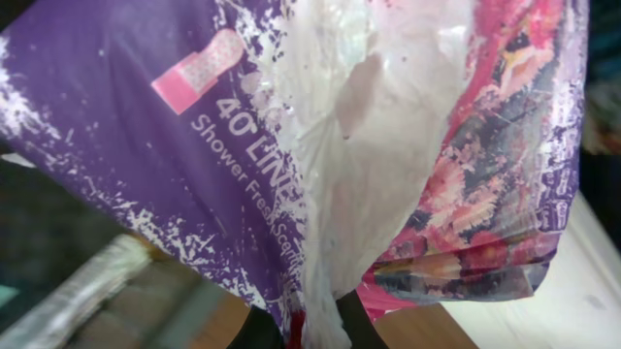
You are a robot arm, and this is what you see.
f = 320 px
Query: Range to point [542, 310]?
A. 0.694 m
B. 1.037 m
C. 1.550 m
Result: A
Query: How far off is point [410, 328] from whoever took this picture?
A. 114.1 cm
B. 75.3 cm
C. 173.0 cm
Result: B
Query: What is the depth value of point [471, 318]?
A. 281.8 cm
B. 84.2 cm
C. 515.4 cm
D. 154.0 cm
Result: B
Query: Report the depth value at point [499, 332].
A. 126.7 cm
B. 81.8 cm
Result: B
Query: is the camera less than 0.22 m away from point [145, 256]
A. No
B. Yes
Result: A
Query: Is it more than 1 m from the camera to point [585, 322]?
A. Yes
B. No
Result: B
